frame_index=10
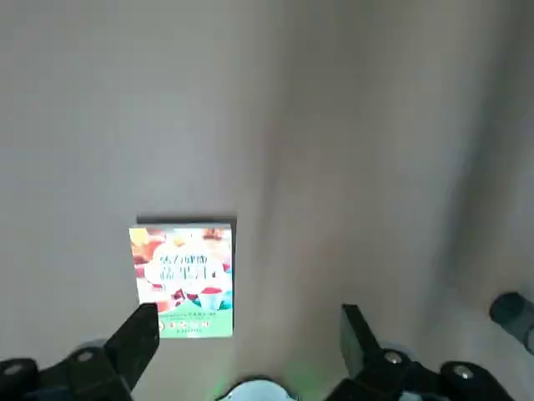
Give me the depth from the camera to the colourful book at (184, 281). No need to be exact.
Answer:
About 0.59 metres.
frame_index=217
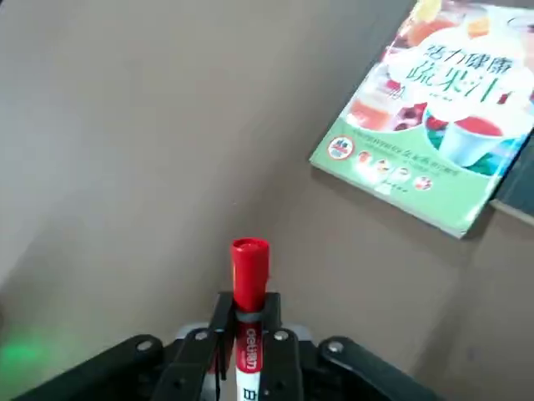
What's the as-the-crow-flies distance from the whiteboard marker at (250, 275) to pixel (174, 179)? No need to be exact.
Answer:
About 0.33 metres.
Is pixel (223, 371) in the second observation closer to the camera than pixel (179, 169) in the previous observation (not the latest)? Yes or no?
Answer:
Yes.
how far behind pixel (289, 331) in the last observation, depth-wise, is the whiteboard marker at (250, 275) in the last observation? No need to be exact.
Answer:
About 0.03 metres.
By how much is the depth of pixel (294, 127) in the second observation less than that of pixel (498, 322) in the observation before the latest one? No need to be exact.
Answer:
0.30 metres.
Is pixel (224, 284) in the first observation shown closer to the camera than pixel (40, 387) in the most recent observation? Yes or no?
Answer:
No.
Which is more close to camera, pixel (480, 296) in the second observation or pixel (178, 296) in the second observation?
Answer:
Pixel (480, 296) in the second observation.
